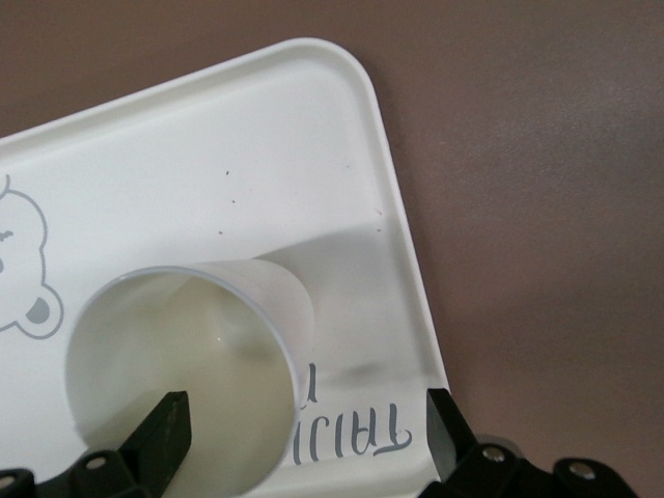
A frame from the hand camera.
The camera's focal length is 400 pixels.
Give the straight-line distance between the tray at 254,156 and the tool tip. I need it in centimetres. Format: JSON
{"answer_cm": 11}
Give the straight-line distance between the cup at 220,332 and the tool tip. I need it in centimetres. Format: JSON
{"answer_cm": 6}
